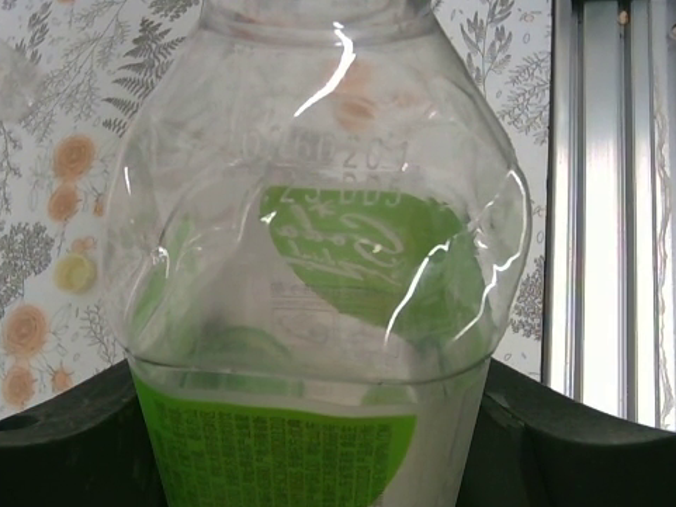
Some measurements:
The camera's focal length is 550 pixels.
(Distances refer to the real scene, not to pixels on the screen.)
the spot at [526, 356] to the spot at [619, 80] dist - 19.8 cm
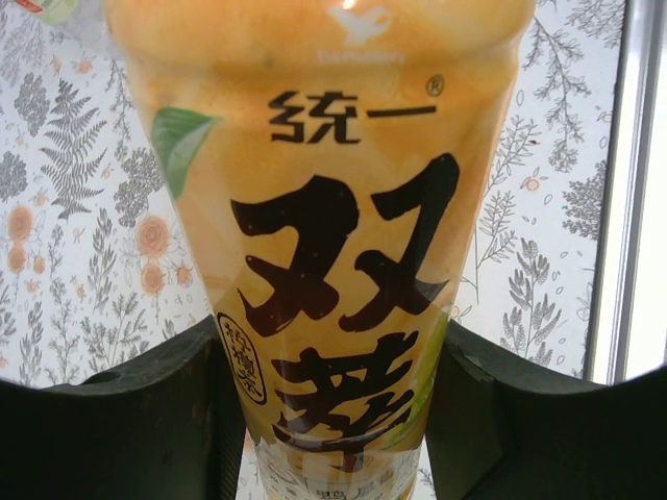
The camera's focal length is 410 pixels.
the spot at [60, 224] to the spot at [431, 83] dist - 50.2 cm
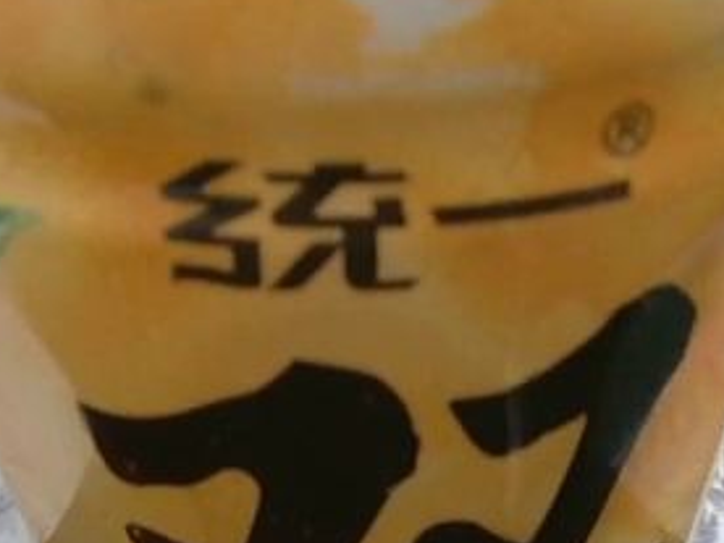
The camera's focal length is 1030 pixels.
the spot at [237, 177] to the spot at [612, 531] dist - 3.6 cm
